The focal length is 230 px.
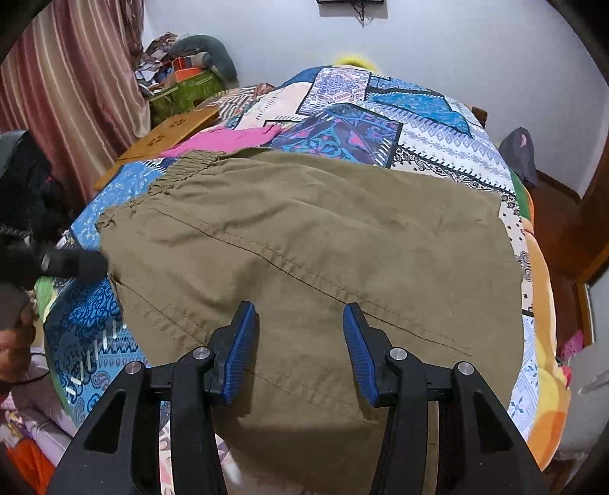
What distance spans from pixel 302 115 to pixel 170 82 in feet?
4.495

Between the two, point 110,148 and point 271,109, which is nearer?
point 271,109

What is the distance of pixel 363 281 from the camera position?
141mm

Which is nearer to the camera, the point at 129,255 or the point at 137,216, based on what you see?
the point at 129,255

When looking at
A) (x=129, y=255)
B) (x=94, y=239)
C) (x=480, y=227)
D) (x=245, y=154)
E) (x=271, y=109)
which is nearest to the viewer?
(x=129, y=255)

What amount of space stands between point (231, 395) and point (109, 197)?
46.8 cm

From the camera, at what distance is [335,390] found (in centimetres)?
9.8

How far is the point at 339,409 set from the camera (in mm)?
92

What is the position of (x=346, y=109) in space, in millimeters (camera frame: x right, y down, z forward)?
(87, -254, 355)

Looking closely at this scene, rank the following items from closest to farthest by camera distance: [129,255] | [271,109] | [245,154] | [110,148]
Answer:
[129,255] → [245,154] → [271,109] → [110,148]

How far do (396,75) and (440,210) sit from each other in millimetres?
1447

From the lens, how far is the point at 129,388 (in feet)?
0.169

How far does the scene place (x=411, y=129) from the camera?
334mm

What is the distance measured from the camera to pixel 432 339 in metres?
0.128

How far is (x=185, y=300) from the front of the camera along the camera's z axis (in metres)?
0.120

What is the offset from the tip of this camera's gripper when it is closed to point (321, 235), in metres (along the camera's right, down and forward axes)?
(0.014, -0.048, 0.024)

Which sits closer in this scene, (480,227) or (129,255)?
(129,255)

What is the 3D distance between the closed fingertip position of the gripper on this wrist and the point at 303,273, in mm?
26

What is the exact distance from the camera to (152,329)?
110 millimetres

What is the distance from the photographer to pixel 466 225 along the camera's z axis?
0.197 metres

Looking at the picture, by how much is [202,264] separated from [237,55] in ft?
6.201

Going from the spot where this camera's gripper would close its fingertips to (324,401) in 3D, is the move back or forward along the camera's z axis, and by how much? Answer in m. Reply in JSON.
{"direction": "back", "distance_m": 0.036}

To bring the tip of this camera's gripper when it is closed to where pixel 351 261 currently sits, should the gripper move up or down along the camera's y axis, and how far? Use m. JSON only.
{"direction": "up", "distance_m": 0.031}

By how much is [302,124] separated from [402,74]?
130.0 centimetres

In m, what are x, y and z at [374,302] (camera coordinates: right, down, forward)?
(0.047, 0.030, 0.135)

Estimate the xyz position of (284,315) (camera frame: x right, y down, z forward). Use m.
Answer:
(-0.007, 0.033, 0.122)

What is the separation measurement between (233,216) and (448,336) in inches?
6.83
